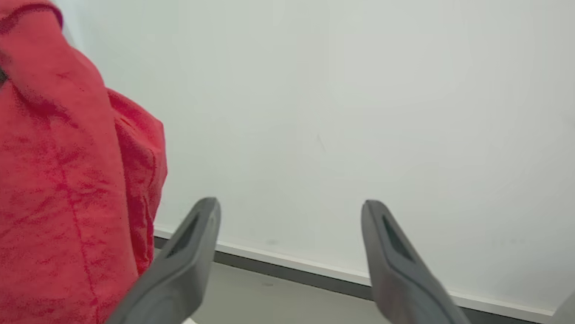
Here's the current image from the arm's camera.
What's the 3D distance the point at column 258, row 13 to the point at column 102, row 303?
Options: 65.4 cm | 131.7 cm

65.4 cm

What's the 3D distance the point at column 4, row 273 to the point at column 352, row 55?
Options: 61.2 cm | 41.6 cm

61.2 cm

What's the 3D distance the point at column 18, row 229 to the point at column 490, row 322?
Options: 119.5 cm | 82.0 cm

82.0 cm

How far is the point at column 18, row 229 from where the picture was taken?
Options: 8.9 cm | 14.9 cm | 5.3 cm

14.9 cm

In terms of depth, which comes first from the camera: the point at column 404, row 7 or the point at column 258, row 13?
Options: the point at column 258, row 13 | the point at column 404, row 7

the point at column 404, row 7

